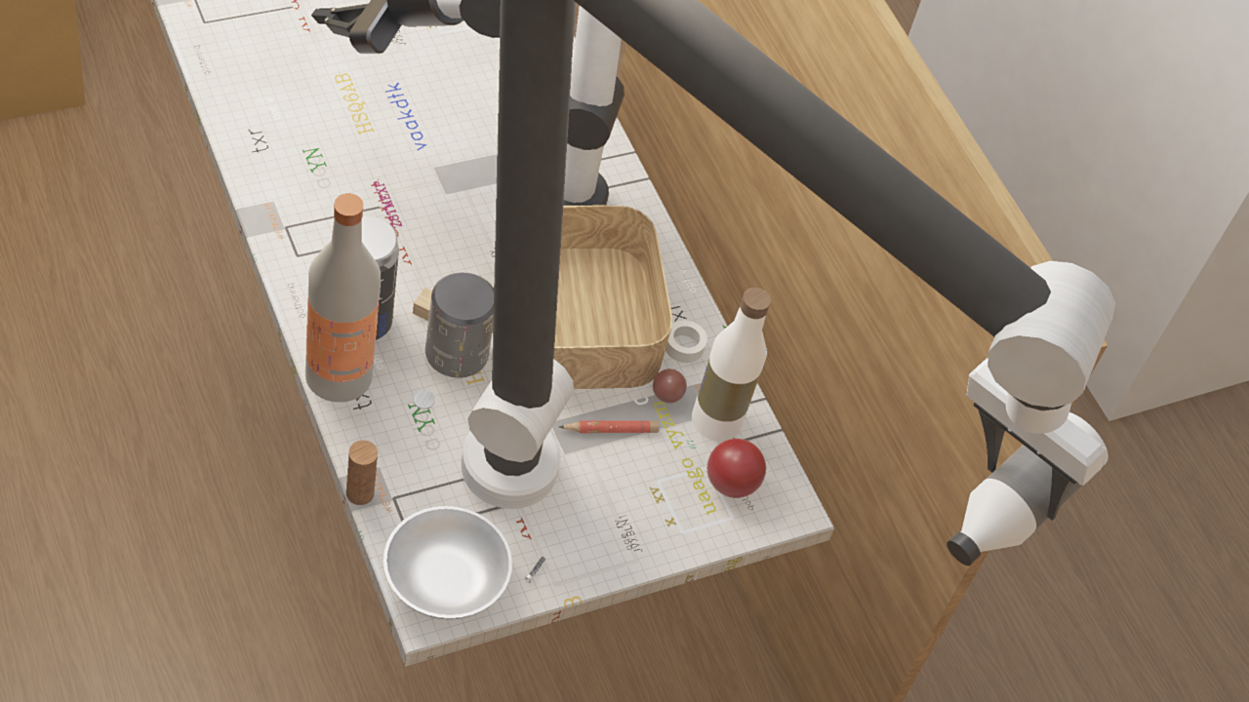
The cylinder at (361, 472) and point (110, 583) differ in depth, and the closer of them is the cylinder at (361, 472).
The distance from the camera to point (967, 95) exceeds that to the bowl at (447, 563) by 1.55 m.
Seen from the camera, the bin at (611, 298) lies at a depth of 2.40 m.
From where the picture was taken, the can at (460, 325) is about 2.22 m away.
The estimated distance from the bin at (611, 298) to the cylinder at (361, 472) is 0.42 m.
